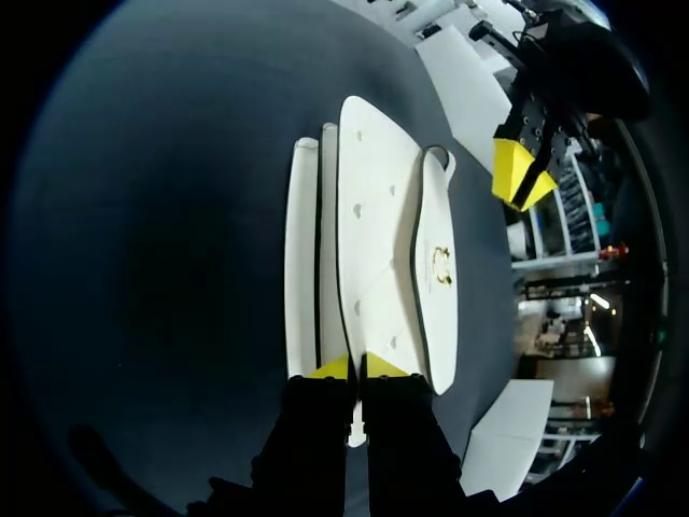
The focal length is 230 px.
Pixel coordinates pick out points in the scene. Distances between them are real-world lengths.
Query: What distance is there between pixel [531, 324] and pixel [340, 223]?
Result: approx. 3975 mm
Query: is pixel [340, 223] nearer to camera compared to pixel [439, 193]
Result: yes
Query: Pixel [315, 145] closer than 200 mm to the lens?
Result: yes
Query: What's the z-distance of pixel [218, 215] from the camera?
Result: approx. 117 mm
Query: how far away is pixel [540, 307] from the camera in this shot
Result: approx. 2670 mm
